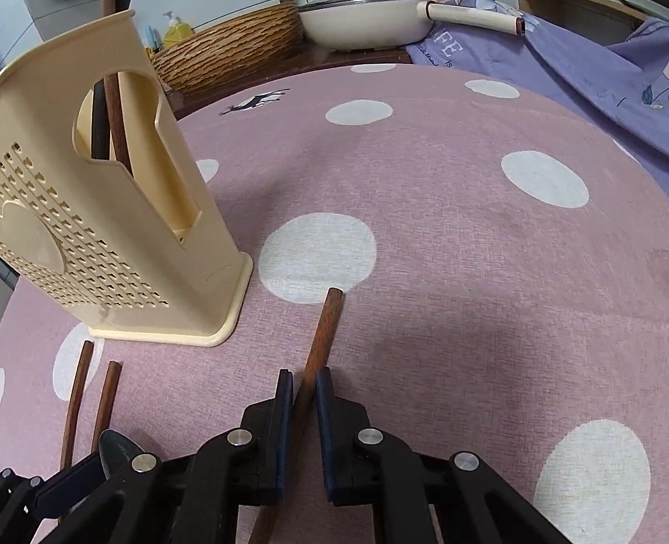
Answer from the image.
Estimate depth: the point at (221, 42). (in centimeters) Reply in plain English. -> The estimated depth of the point at (221, 42) from the camera is 47.1 centimeters.
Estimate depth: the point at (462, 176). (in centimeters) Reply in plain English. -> The estimated depth of the point at (462, 176) from the camera is 19.8 centimeters.
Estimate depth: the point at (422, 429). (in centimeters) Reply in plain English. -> The estimated depth of the point at (422, 429) from the camera is 10.8 centimeters.
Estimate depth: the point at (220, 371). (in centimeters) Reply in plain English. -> The estimated depth of the point at (220, 371) from the camera is 14.1 centimeters.
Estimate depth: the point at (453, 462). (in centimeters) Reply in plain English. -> The estimated depth of the point at (453, 462) from the camera is 6.6 centimeters.
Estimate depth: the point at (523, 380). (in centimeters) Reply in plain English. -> The estimated depth of the point at (523, 380) from the camera is 10.9 centimeters.
